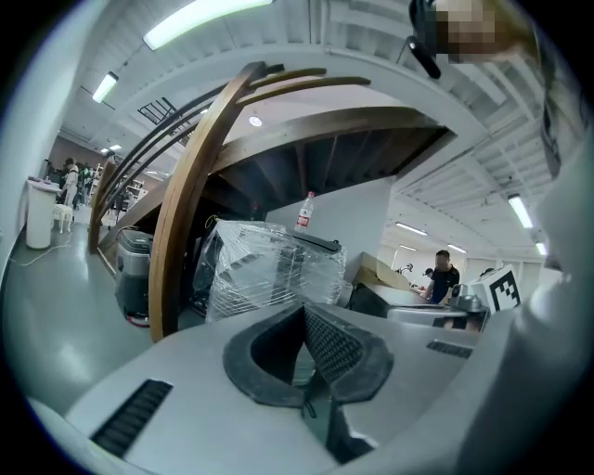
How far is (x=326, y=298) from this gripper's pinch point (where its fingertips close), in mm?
580

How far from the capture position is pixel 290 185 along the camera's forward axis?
1.518 m

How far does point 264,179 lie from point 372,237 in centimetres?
164.9

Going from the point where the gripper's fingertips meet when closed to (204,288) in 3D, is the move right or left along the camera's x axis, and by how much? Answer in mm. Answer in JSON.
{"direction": "left", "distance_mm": 543}

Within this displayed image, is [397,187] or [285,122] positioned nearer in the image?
[285,122]

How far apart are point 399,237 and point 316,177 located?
4.137 m

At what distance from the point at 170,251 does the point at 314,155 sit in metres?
1.253

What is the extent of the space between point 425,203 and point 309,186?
2553 millimetres

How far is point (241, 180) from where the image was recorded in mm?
1055

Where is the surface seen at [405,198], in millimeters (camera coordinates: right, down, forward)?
(2170, -767, 2417)

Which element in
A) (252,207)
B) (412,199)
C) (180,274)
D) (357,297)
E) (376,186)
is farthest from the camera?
(412,199)

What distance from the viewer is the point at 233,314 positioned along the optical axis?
56.6 centimetres

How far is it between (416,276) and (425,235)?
5.543 ft

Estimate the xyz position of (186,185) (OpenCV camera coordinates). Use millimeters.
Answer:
(-630, -282, 634)

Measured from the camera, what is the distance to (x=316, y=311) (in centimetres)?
9.7

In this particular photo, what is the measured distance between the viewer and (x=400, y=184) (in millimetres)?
1794

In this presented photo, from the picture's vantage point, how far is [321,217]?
75.77 inches

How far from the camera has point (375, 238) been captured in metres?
1.905

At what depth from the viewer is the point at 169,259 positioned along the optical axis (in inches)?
25.32

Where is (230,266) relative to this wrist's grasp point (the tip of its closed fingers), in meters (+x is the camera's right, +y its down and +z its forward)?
(-0.306, 0.084, 0.459)

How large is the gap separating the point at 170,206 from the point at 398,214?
421.3 centimetres

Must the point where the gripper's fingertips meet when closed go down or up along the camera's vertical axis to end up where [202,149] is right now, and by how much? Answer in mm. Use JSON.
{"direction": "up", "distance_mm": 555}

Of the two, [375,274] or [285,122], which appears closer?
[285,122]

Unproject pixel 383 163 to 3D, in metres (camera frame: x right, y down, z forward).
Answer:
(1.053, -0.894, 1.475)

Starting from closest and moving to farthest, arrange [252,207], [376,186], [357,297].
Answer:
[357,297] → [252,207] → [376,186]

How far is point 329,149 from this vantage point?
96.8 cm

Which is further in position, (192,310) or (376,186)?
(376,186)
